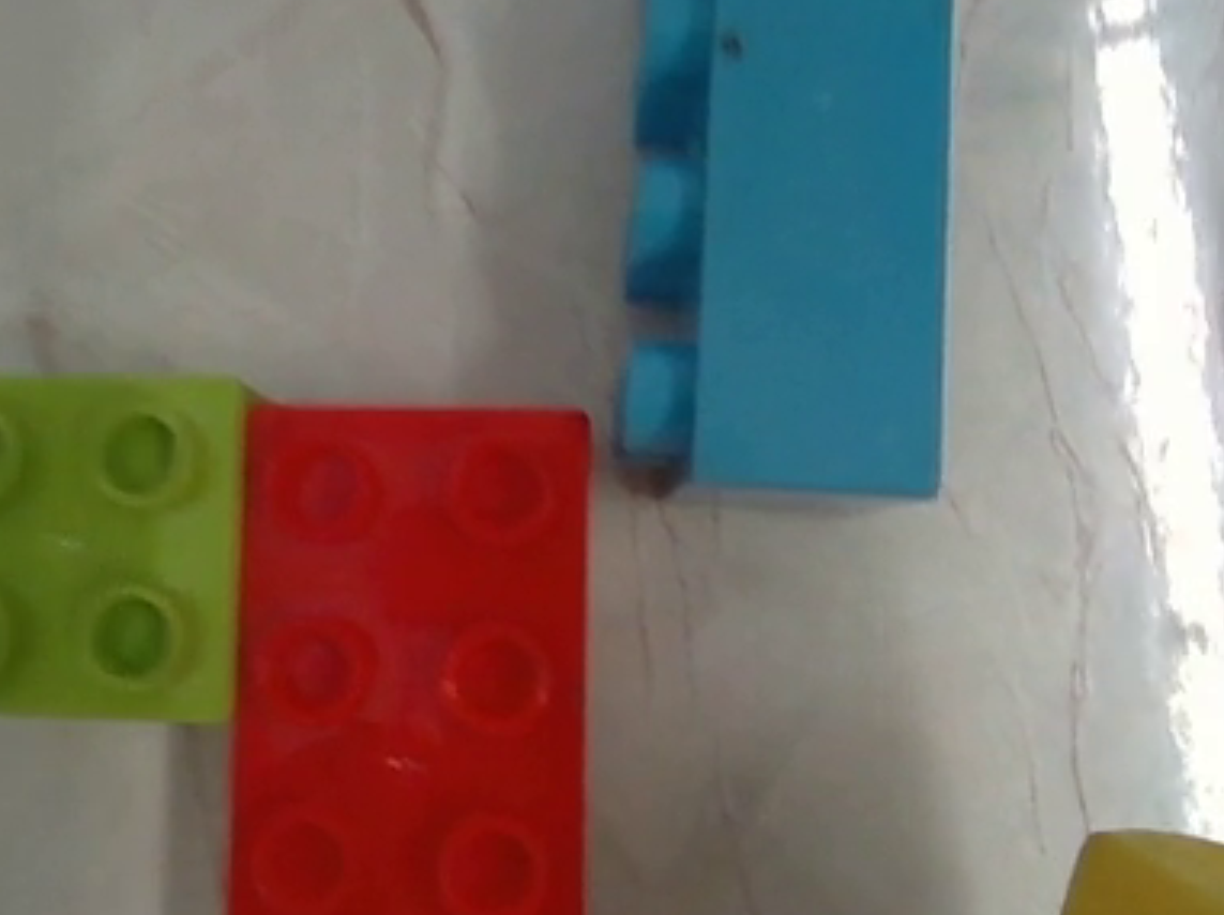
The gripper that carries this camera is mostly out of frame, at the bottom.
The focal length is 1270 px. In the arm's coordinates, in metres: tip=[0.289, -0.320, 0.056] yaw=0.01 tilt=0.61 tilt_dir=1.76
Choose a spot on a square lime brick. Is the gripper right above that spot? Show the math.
Square lime brick: pixel (72, 544)
Going straight down, the gripper lands at: (460, 863)
Gap right in the image ≈ -0.035 m
Gap up in the image ≈ 0.027 m
Image right, in the arm's axes = (cos(yaw), sin(yaw)) = (cos(0.01), sin(0.01)) = (1.000, 0.010)
Image up, in the arm's axes = (-sin(yaw), cos(yaw)) = (-0.010, 1.000)
Move = gap right × image right + gap up × image up = -0.035 × (1.000, 0.010) + 0.027 × (-0.010, 1.000) = (-0.035, 0.027) m
Target = tip + move = (0.289, -0.320) + (-0.035, 0.027) = (0.254, -0.293) m
Length of the move = √((-0.035)² + 0.027²) = 0.044 m
Lined up (within 0.02 m)? 0.044 ≥ 0.02, so no
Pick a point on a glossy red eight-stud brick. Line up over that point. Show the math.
Glossy red eight-stud brick: pixel (406, 772)
Going straight down, the gripper lands at: (460, 863)
Gap right in the image ≈ -0.005 m
Gap up in the image ≈ 0.007 m
Image right, in the arm's axes = (cos(yaw), sin(yaw)) = (cos(0.01), sin(0.01)) = (1.000, 0.010)
Image up, in the arm's axes = (-sin(yaw), cos(yaw)) = (-0.010, 1.000)
Move = gap right × image right + gap up × image up = -0.005 × (1.000, 0.010) + 0.007 × (-0.010, 1.000) = (-0.005, 0.007) m
Target = tip + move = (0.289, -0.320) + (-0.005, 0.007) = (0.284, -0.313) m
Length of the move = √((-0.005)² + 0.007²) = 0.009 m
Lined up already (within 0.02 m)? 0.009 < 0.02, so yes
